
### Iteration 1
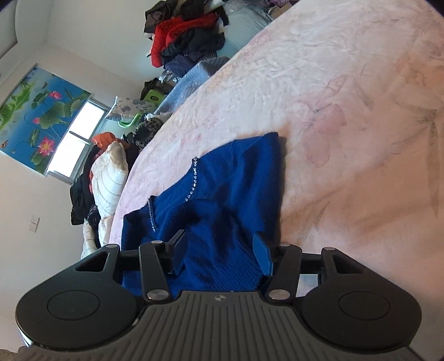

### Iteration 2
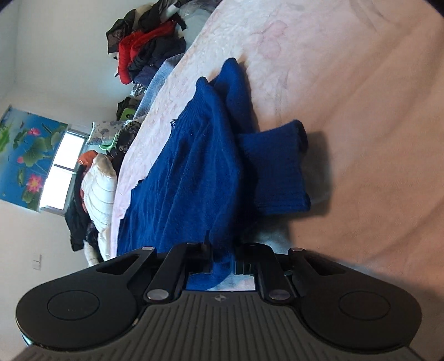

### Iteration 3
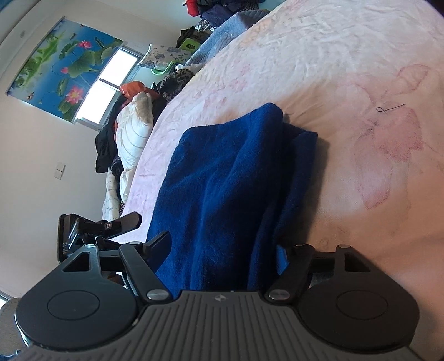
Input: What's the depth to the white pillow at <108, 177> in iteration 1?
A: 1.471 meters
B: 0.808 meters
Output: B
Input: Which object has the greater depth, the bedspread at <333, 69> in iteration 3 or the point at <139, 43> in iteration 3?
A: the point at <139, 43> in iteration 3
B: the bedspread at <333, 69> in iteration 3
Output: A
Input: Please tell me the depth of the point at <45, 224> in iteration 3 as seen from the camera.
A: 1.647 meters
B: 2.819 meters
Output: A
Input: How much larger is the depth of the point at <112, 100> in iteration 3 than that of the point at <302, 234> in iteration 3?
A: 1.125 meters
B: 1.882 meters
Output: B
